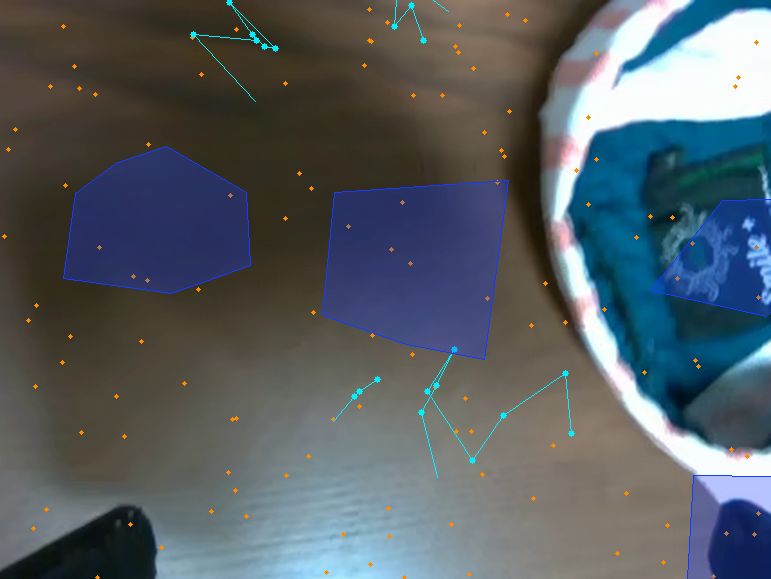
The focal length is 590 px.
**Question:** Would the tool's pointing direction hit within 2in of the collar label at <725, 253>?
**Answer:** No.

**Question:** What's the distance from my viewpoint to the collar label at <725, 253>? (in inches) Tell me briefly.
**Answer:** From the lens, the collar label at <725, 253> is about 7.7in away.

